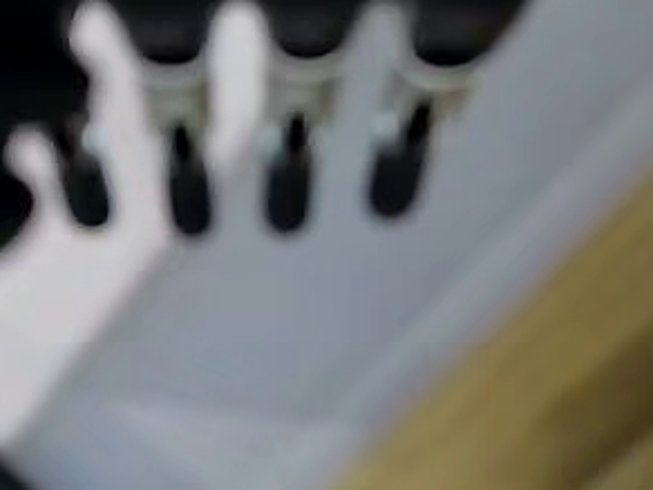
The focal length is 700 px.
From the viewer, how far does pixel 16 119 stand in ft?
0.24

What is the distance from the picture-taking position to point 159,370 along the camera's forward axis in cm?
56.8

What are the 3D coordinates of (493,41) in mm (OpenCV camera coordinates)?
(23, -29, 110)

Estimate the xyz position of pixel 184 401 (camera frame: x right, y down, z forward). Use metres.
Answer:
(-0.119, 0.131, 0.572)

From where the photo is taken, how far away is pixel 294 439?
0.56 m

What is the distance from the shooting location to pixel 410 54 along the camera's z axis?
123 millimetres

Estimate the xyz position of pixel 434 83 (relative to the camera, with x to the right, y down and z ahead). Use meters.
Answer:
(0.019, -0.028, 0.133)

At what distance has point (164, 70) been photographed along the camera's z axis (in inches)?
5.64

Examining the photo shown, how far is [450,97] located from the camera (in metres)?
0.14

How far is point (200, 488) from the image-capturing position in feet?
1.91

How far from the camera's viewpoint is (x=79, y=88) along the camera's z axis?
0.08 metres

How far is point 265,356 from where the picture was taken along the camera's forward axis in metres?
0.56
